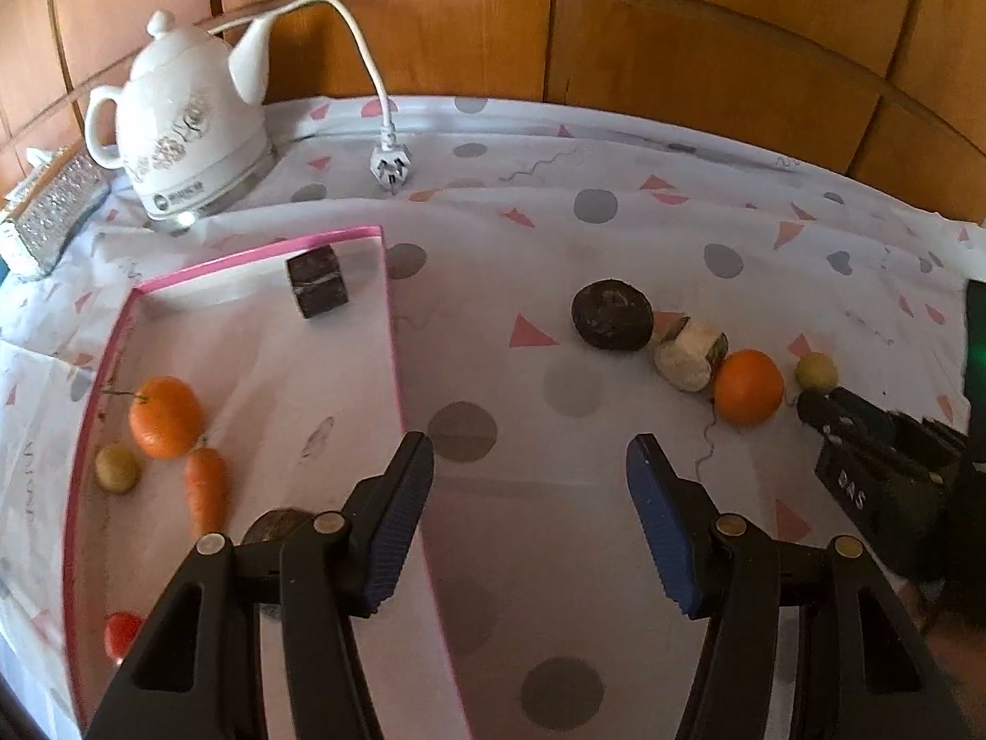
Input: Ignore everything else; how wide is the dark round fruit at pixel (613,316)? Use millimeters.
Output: Approximately 42mm.
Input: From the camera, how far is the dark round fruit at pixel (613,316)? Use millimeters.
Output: Approximately 208mm.
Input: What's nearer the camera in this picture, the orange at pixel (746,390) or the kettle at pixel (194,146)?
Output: The orange.
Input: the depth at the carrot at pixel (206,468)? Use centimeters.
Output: Approximately 13.3cm.
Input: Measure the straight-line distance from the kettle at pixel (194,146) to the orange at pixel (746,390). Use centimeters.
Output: Approximately 41.2cm.
